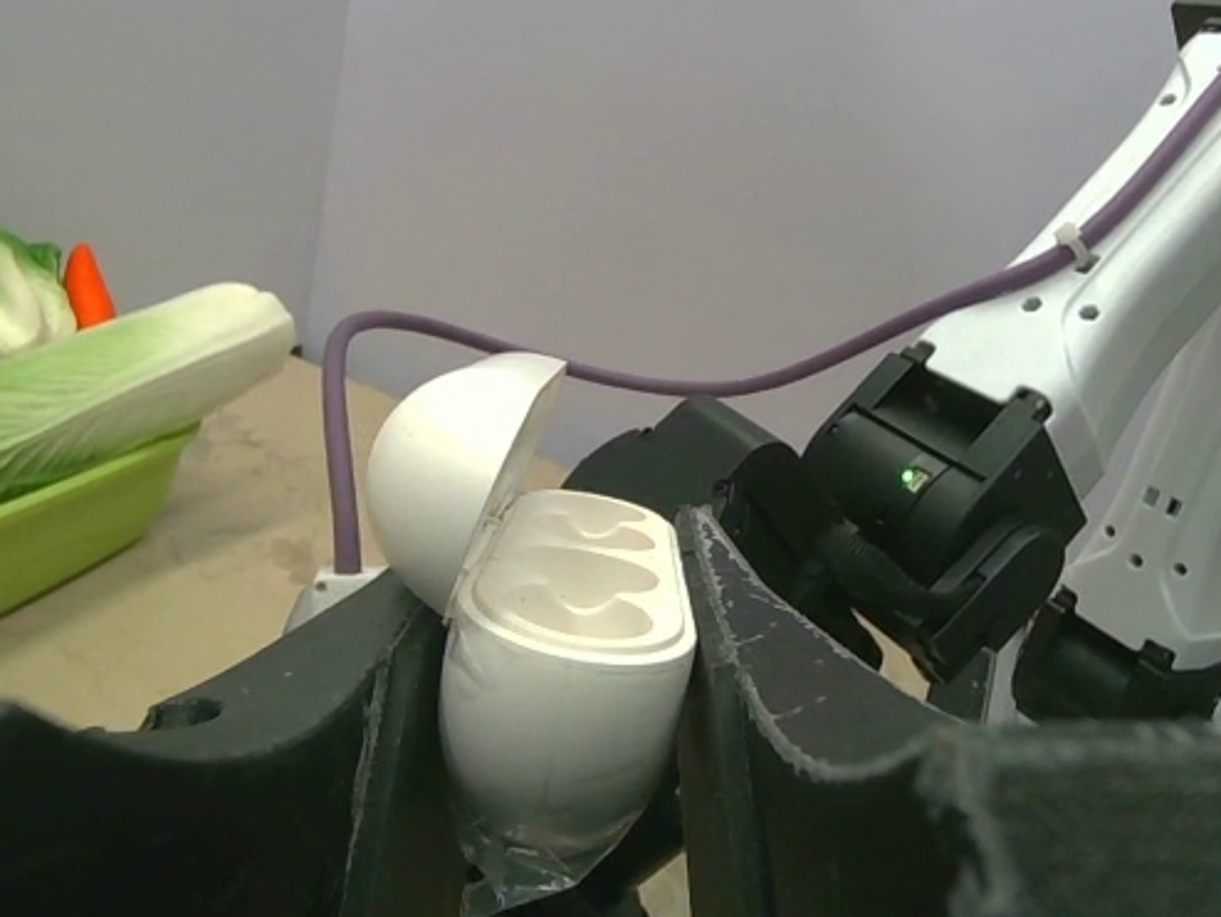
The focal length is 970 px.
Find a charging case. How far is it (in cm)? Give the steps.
Position in the image: (557, 587)
Edge pixels: (472, 363), (618, 833)
Size in pixels = sqrt((618 - 472)^2 + (833 - 363)^2) = 492 px
True size: about 5.3 cm
Distance from the camera = focal length * true size / size in pixels = 970 * 5.3 / 492 = 10.4 cm
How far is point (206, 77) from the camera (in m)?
0.811
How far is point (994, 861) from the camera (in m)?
0.031
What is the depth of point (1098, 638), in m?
0.443
